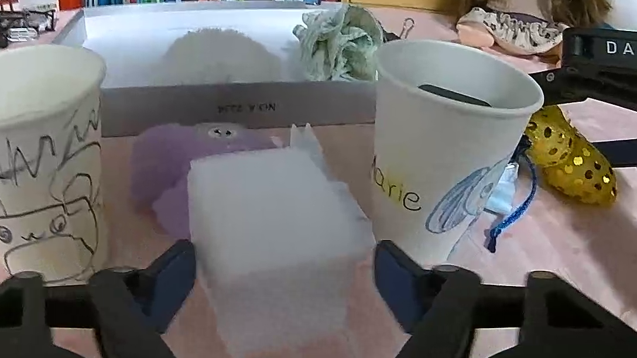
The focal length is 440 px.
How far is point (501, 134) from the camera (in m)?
0.16
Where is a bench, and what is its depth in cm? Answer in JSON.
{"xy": [585, 242], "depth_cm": 21.7}
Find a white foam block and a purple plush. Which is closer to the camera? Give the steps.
White foam block: pixel (274, 219), depth: about 13.5 cm
Purple plush: pixel (166, 172), depth: about 20.7 cm
Depths: 13.5 < 20.7
Answer: white foam block
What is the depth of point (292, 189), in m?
0.15
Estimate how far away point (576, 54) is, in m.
0.16
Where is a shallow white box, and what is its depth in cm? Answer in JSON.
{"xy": [233, 107], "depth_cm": 28.0}
